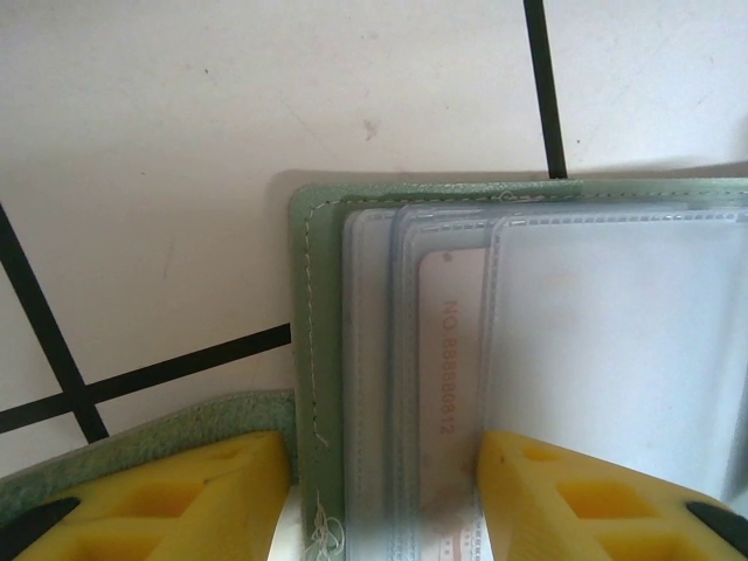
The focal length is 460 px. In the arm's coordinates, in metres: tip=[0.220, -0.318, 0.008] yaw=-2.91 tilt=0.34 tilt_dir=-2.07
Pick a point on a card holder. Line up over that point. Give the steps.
Card holder: at (318, 351)
Where the gripper would land: (378, 451)
Offset right in the image ≈ -0.011 m
Offset up in the image ≈ 0.023 m
Image right, in the arm's axes = (cos(yaw), sin(yaw)) = (cos(-2.91), sin(-2.91)) = (-0.973, -0.230)
Image up, in the arm's axes = (-sin(yaw), cos(yaw)) = (0.230, -0.973)
Move = offset right × image right + offset up × image up = -0.011 × (-0.973, -0.230) + 0.023 × (0.230, -0.973) = (0.016, -0.020) m
New position = tip + move = (0.220, -0.318) + (0.016, -0.020) = (0.236, -0.338) m
Distance to move = √(0.016² + (-0.020)²) = 0.026 m
Already lined up (within 0.02 m)? 0.026 ≥ 0.02, so no
